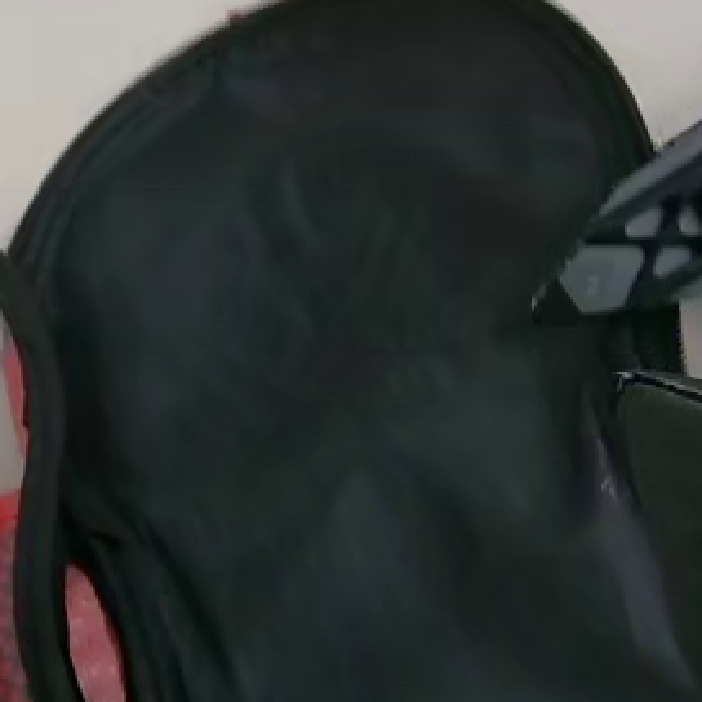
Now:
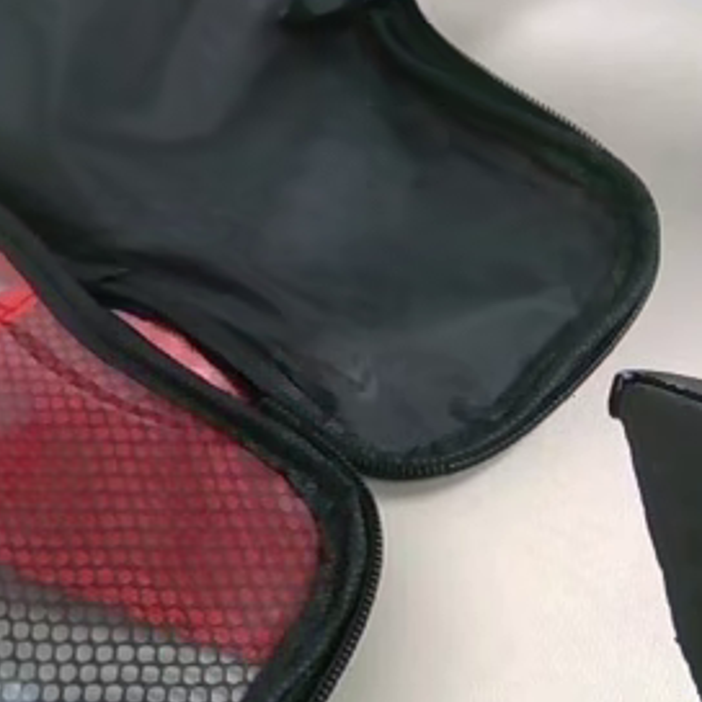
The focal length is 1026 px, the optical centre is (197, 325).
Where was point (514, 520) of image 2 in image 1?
hidden
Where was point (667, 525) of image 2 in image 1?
on the gripper
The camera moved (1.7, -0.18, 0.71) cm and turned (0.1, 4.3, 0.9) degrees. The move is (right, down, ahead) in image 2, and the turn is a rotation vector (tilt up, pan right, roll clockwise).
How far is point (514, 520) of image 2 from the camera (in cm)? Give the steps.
In image 1: hidden, so can't triangulate
Depth by eye ~ 22.1 cm
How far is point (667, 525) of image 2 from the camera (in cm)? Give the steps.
In image 1: it moves with the camera, so can't triangulate
Depth by eye ~ 9.4 cm
